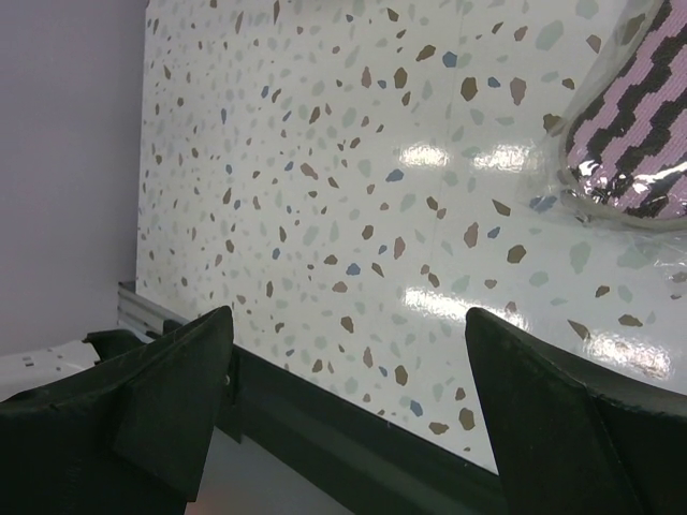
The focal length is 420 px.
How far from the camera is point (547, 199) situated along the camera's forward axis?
0.31m

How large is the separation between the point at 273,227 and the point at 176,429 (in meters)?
0.42

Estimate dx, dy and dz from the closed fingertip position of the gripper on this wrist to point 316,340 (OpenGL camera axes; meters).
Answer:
(-0.038, -0.067, -0.319)

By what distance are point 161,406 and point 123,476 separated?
1.7cm

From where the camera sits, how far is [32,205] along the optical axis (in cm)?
66.9

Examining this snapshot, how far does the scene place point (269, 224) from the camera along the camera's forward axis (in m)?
0.51

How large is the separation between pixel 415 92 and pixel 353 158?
87 millimetres

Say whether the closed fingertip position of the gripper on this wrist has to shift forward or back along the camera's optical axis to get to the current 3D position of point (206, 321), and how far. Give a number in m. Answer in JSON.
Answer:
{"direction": "back", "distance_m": 0.026}

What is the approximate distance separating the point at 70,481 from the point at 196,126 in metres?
0.62

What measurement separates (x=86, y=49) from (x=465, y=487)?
2.710 feet

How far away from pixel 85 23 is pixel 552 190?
76.4 centimetres

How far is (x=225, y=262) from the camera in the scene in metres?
0.57

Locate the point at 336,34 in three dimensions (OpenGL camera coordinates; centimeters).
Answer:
(-1.6, 23.5, -43.0)

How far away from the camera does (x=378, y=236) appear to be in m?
0.41

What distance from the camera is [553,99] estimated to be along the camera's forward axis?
30.2 centimetres

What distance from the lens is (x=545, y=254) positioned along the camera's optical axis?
31.0cm

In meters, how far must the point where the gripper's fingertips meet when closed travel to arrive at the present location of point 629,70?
0.21

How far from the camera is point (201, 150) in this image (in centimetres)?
60.4

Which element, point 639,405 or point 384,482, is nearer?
point 639,405

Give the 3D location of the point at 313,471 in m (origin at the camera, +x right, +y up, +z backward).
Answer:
(-0.043, -0.233, -0.471)

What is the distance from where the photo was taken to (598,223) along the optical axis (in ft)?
0.94

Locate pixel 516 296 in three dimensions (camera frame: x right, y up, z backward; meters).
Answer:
(0.127, -0.025, -0.325)

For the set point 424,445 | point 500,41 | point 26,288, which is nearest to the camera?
point 500,41

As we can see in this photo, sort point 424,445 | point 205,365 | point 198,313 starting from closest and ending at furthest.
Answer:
point 205,365, point 424,445, point 198,313

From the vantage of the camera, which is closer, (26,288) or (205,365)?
(205,365)

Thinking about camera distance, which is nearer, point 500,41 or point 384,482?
point 500,41

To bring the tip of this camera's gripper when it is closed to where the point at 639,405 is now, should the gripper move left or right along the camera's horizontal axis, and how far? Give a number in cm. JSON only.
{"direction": "right", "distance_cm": 4.4}
